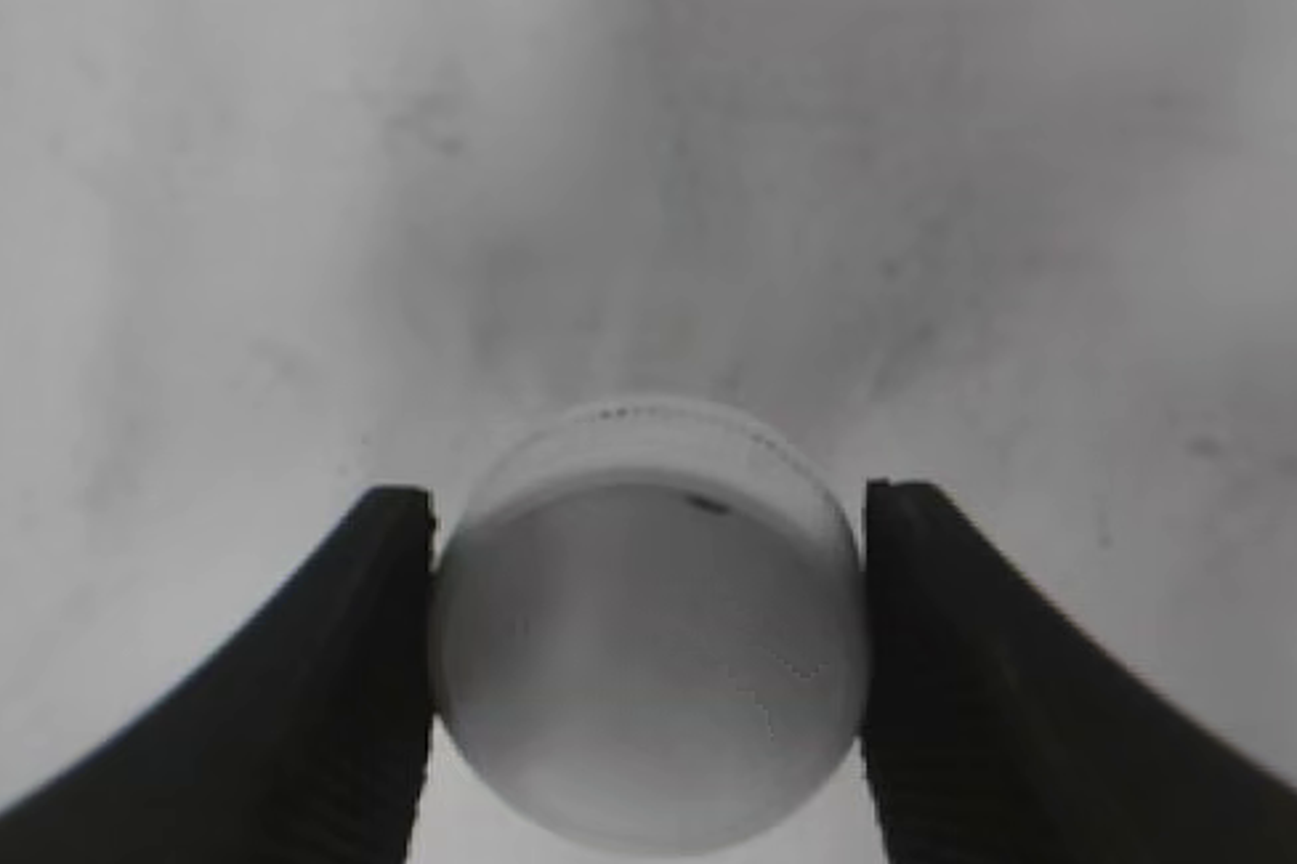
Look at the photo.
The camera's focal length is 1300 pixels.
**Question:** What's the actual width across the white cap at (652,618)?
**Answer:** 3.6 cm

